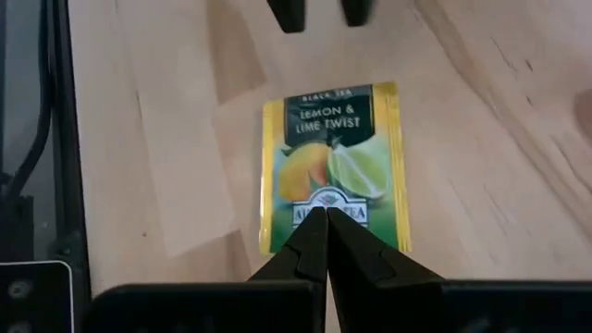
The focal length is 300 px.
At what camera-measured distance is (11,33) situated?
10.13 inches

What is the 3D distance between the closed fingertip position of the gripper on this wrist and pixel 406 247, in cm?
3.5

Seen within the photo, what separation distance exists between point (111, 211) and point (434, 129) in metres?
0.18

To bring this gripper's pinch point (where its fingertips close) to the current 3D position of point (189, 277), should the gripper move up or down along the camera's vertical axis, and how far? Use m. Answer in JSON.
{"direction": "down", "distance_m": 0.036}

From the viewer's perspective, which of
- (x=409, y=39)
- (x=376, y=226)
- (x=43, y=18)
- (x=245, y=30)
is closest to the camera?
(x=376, y=226)

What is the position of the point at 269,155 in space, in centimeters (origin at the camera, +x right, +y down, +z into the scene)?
(-1.6, -0.5, 14.6)

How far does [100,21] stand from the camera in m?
0.23

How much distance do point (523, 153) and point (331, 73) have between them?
0.09m

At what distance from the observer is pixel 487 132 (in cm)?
12.2

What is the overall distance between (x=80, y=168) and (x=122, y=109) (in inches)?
1.83

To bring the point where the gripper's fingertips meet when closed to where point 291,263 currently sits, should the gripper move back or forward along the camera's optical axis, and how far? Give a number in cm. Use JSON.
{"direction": "back", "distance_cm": 4.5}

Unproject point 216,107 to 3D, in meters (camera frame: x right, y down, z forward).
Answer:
(-0.048, -0.034, 0.169)

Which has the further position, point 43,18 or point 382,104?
point 43,18

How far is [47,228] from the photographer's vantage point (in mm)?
174

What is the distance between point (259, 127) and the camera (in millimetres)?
157

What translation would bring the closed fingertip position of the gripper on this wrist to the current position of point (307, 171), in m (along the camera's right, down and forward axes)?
(-0.008, -0.016, 0.027)

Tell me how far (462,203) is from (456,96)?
0.153 ft

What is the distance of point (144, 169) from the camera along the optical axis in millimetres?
174

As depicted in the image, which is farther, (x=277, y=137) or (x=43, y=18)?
(x=43, y=18)

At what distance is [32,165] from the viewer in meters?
0.19

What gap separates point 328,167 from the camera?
134 mm

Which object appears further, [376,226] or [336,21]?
[336,21]

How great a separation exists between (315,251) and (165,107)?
15.2 centimetres

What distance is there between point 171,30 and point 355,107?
0.14 meters

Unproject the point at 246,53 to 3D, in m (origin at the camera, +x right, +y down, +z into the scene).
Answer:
(-0.032, -0.066, 0.173)

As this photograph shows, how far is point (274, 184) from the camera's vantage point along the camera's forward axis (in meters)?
0.14

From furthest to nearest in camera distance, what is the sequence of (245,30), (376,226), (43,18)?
(43,18)
(245,30)
(376,226)
